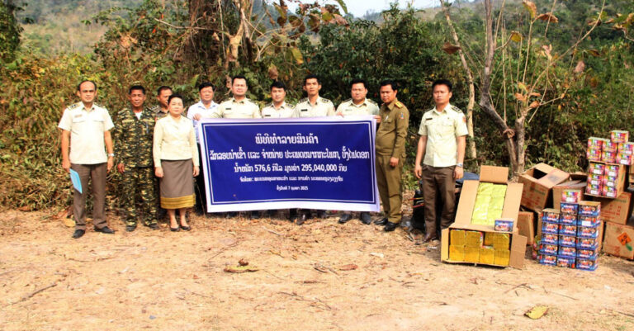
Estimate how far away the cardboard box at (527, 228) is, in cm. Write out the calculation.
Opposite edges: (528, 211), (528, 245)
Real span ≈ 34.8 cm
Apparent span = 245 - 211 = 34 px
Focal length ≈ 510 px
Distance = focal length * real span / apparent span = 510 * 34.8 / 34 = 522.0 cm
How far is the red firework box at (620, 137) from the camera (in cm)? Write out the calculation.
Opposite edges: (610, 136), (629, 136)
Real span ≈ 18.2 cm
Apparent span = 629 - 610 = 19 px
Distance = focal length * real span / apparent span = 510 * 18.2 / 19 = 488.5 cm
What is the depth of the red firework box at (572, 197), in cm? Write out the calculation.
Opposite edges: (561, 196), (581, 196)
Real span ≈ 18.4 cm
Apparent span = 581 - 561 = 20 px
Distance = focal length * real span / apparent span = 510 * 18.4 / 20 = 469.2 cm
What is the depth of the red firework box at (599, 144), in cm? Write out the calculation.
Opposite edges: (588, 138), (609, 141)
Real span ≈ 20.5 cm
Apparent span = sqrt((609 - 588)^2 + (141 - 138)^2) = 21 px
Distance = focal length * real span / apparent span = 510 * 20.5 / 21 = 497.9 cm
